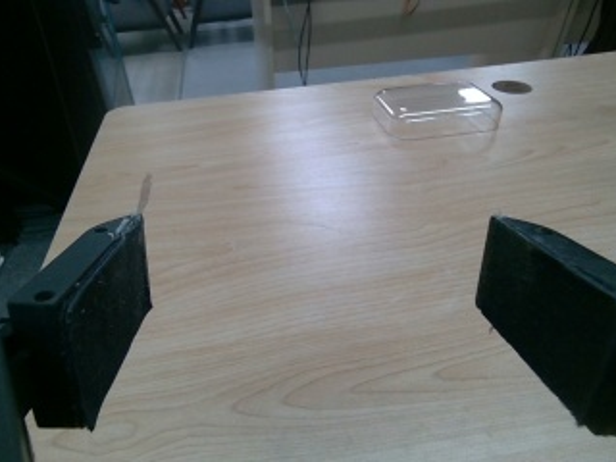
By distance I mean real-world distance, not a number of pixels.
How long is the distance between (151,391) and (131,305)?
0.594ft

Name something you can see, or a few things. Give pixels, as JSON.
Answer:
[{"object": "clear lid", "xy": [437, 106]}]

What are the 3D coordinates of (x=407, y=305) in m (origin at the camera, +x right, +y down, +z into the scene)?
(0.066, 0.050, 0.291)

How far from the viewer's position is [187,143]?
487 millimetres

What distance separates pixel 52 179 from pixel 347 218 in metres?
1.358

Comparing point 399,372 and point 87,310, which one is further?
point 399,372

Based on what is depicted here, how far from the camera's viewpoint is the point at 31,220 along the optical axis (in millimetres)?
1465

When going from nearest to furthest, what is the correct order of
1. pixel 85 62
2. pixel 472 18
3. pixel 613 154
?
pixel 613 154 → pixel 85 62 → pixel 472 18

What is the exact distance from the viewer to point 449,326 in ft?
0.906

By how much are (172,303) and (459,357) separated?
19.3 centimetres

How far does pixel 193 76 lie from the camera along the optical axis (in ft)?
8.946

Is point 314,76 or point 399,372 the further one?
point 314,76

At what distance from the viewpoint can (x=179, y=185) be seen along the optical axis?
0.415 metres

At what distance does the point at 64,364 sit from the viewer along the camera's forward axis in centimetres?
6.3

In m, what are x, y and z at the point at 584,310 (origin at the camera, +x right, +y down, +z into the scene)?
(0.048, 0.014, 0.076)

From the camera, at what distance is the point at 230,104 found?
57.0 centimetres

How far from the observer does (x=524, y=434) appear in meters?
0.223

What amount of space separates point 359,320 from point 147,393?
0.460 feet
